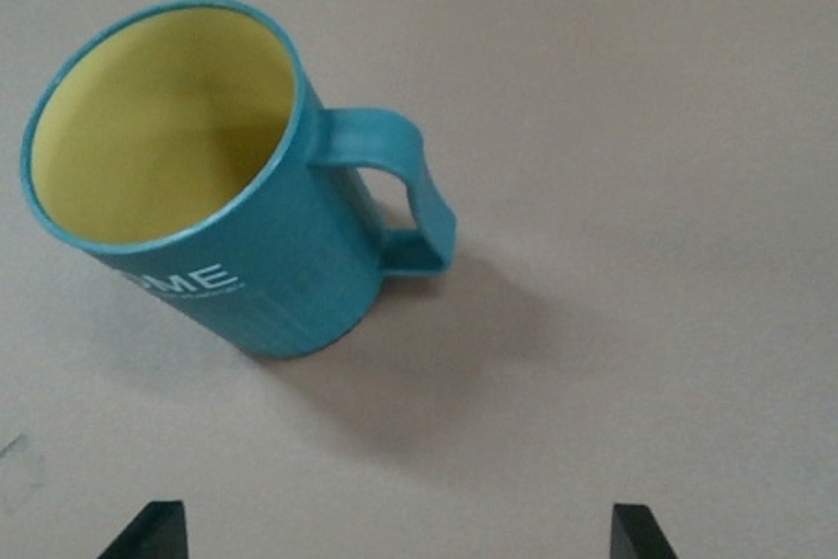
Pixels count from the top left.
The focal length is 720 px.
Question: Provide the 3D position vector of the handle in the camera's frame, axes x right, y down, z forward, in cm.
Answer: (-2.2, -3.6, 19.0)

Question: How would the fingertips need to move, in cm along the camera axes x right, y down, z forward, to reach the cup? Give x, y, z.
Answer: (-8.2, -10.2, 9.4)

